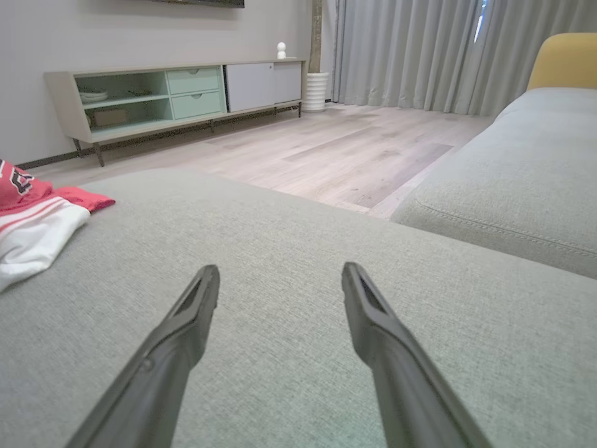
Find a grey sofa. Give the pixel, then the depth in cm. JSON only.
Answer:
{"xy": [549, 162], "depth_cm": 56.2}

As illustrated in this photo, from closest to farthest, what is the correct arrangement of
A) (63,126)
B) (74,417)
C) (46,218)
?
(74,417) < (46,218) < (63,126)

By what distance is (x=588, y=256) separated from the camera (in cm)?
37.4

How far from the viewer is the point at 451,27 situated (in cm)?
301.9

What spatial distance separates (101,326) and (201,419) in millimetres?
103

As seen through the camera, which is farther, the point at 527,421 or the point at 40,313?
the point at 40,313

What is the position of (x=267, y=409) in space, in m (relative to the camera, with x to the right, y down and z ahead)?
(-0.015, 0.091, 0.142)

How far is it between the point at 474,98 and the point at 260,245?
3489mm

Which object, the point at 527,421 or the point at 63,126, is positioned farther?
the point at 63,126

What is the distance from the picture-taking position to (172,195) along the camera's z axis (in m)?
0.399

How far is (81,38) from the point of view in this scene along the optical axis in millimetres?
1756

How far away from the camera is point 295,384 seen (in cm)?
15.4

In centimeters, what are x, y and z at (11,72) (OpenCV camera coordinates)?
(-153.6, -82.0, 153.7)

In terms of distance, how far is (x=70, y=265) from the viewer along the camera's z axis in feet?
0.826

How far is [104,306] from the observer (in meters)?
0.206

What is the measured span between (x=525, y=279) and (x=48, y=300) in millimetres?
375

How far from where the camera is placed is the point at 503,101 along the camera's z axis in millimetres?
2958

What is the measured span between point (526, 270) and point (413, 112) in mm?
3343
